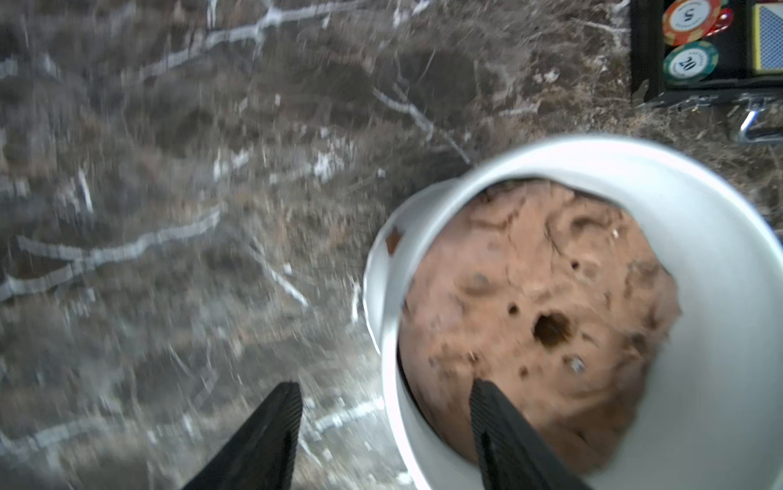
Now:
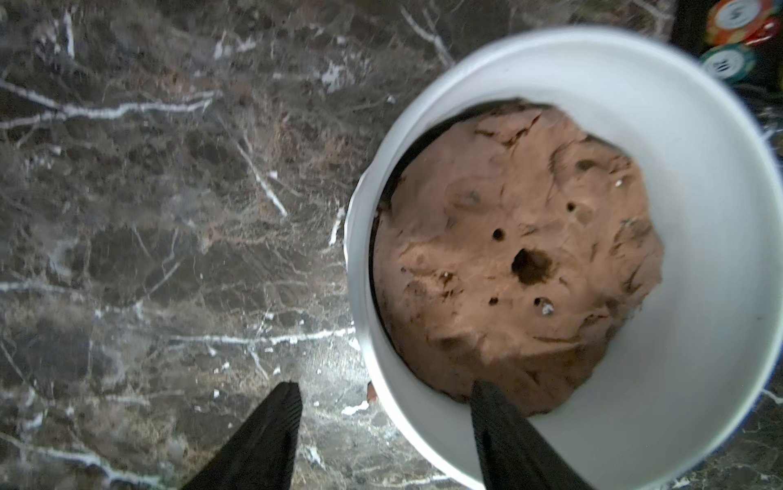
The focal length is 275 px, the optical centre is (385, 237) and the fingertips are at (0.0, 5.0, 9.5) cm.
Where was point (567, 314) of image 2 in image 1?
[598, 365]
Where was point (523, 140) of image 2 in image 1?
[516, 222]
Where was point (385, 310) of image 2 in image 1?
[422, 402]
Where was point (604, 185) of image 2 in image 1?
[602, 240]
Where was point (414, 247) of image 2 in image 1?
[436, 338]
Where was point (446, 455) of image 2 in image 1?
out of view
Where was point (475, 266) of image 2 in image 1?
[498, 344]
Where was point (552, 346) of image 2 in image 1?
[591, 400]
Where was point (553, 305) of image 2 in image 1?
[581, 359]
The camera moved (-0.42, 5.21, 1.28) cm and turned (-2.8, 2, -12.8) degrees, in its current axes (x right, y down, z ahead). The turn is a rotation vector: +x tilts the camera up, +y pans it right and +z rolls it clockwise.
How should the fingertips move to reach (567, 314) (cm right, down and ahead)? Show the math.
Same point in image 1: (598, 365)
Lens distortion: small
Without the rotation = (598, 365) rotated by (2.8, -2, 12.8) degrees = (548, 387)
Shift in y = 387 - 314 = 73 px
Pixels from centre = 387 - 237 = 150 px
Depth = (focal length · move down - pixels from centre · move ahead) / shift = (275 · 5.21 - 150 · 1.28) / 73 = (1432.75 - 192) / 73 = 1240.75 / 73 = 17.0 cm
Right of the camera ≈ 11.3 cm
Down from the camera ≈ 4.5 cm
Offset = (right, down, depth) - fingertips = (11.3, 4.5, 17.0) - (0.0, 5.0, 9.5) = (11.3, -0.5, 7.5) cm
Between the fingers? no
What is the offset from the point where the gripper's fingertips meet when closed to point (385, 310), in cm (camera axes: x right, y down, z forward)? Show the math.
Same point in image 1: (422, 402)
Lens distortion: small, but non-square pixels can throw off triangulation
Depth ≈ 16.8 cm
Right of the camera ≈ 0.0 cm
Down from the camera ≈ 4.2 cm
Offset = (right, down, depth) - fingertips = (0.0, 4.2, 16.8) - (0.0, 5.0, 9.5) = (0.0, -0.8, 7.3) cm
Between the fingers? no
